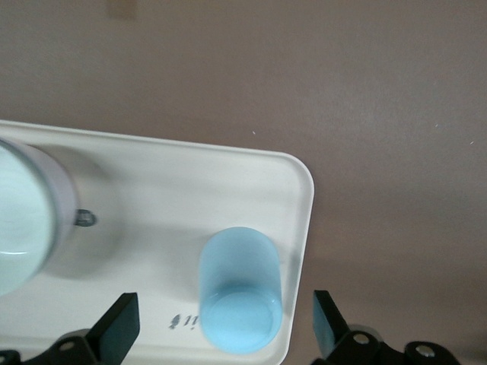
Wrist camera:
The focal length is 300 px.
In the pointing direction, the distance still to close between the jaws and the light blue cup at pixel x=240, y=303 is 10 millimetres.
For alignment with the white bowl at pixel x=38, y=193, the direction of travel is left.
Lining up the fingers on the light blue cup at pixel x=240, y=303 means moving them 7 millimetres to the right and 9 millimetres down.
Along the gripper's pointing direction, the white bowl lies ahead of the fingertips by 42 millimetres.
